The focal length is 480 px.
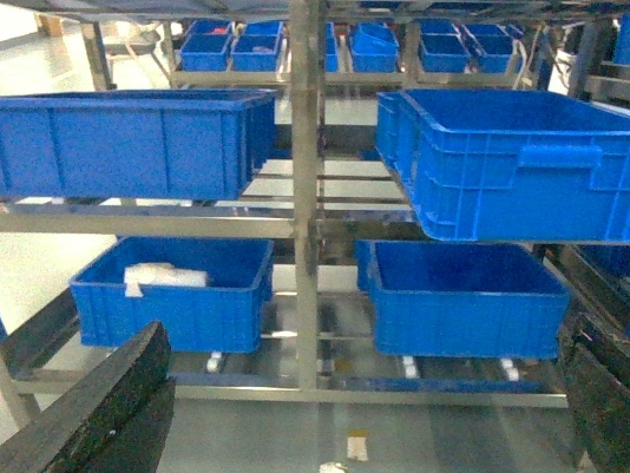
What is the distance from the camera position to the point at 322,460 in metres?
1.157

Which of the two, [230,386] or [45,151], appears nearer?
[45,151]

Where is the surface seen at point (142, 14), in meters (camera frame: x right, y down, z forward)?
(-0.408, -0.526, 1.130)

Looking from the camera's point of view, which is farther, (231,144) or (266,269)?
(266,269)

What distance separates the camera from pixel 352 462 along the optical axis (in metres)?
1.150

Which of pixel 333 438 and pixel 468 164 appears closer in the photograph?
pixel 468 164

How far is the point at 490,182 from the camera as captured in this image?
632 mm

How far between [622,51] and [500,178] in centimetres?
106.6

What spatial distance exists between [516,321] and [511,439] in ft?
1.204

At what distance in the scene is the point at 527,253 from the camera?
122.2cm

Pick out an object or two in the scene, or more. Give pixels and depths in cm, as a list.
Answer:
- deep blue crate (118,144): 81.4 cm

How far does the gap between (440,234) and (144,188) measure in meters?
0.510

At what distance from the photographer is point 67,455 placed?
0.223 feet

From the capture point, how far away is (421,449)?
118.1 centimetres

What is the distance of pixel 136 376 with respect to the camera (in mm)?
84

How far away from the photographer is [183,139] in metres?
0.807

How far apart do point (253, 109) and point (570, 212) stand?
1.914 ft

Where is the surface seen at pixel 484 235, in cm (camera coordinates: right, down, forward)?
(24.0, -0.2, 67.0)
